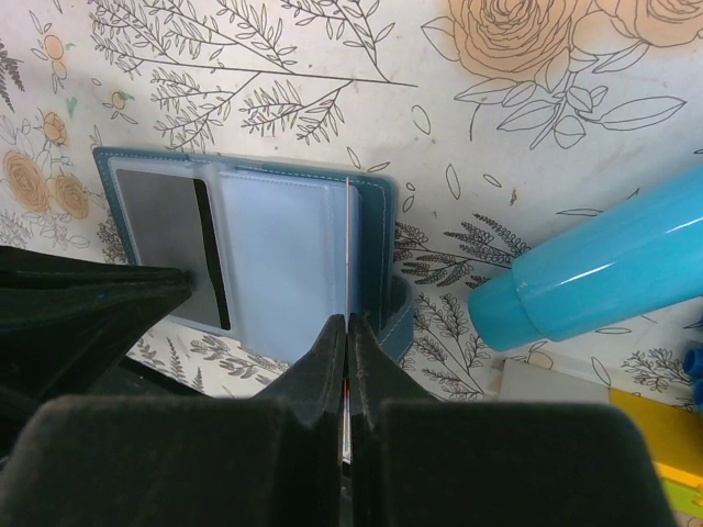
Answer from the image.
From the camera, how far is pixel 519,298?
It's 5.3 in away.
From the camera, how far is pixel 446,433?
It's 1.3 in away.
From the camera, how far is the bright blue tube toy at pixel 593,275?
It's 4.8 in away.
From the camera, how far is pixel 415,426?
It's 1.3 in away.
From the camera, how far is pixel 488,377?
It's 7.3 in away.
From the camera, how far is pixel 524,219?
It's 5.9 in away.
